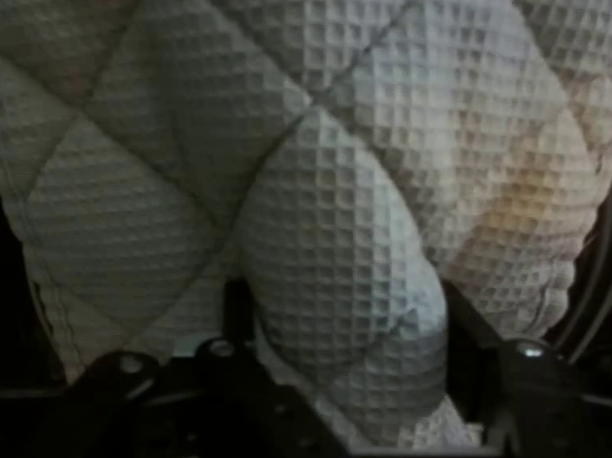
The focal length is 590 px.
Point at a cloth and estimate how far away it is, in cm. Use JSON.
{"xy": [332, 132], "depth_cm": 12.5}
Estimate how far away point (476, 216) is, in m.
0.152
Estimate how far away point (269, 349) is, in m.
0.149
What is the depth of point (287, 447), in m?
0.088
